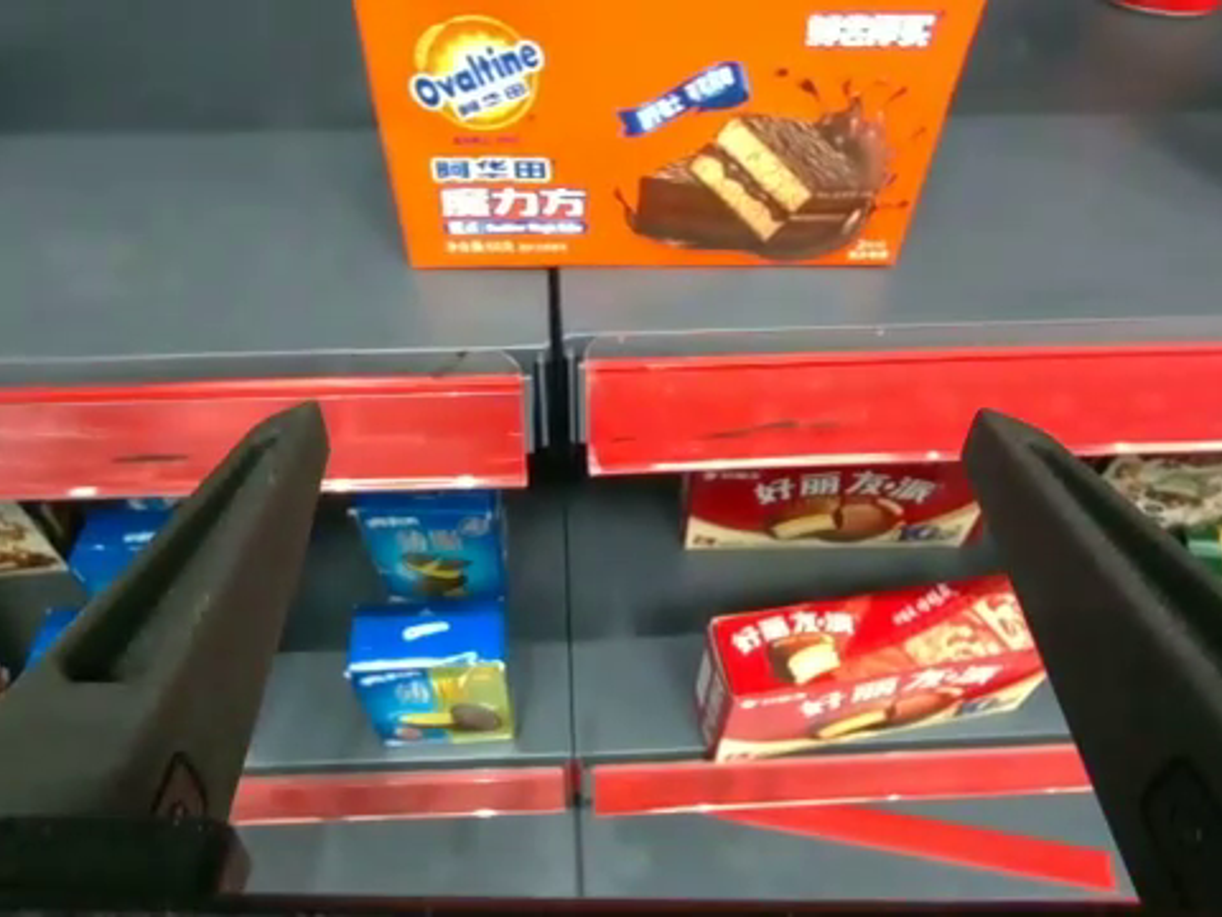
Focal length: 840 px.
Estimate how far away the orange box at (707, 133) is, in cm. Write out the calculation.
Real size ≈ 17.6 cm
Edges: (383, 133), (938, 133)
Size in the image = 938 - 383 = 555 px
Distance from the camera = focal length · real size / size in the image = 840 · 17.6 / 555 = 26.6 cm
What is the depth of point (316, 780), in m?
0.59
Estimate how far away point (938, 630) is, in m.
0.54
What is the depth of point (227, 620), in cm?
8.9
